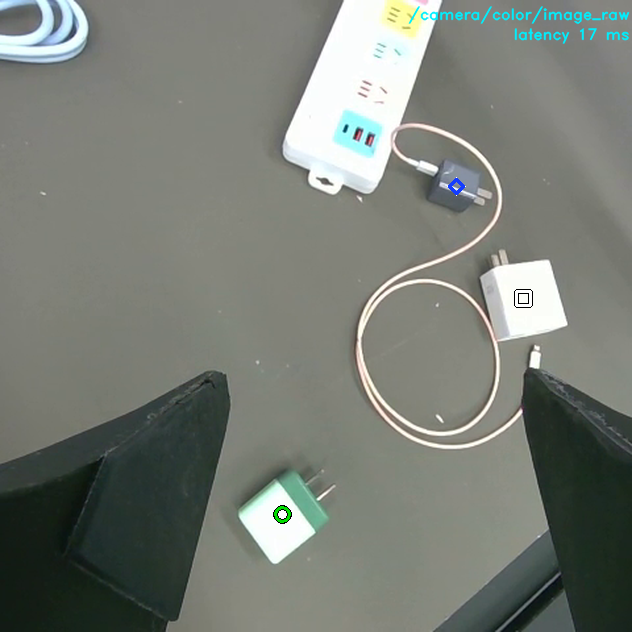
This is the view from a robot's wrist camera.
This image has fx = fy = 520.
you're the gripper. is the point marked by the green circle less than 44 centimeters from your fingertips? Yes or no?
Yes

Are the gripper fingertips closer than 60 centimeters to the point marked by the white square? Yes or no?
Yes

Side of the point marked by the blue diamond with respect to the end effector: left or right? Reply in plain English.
The point marked by the blue diamond? right.

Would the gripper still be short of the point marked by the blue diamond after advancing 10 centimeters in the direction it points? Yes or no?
Yes

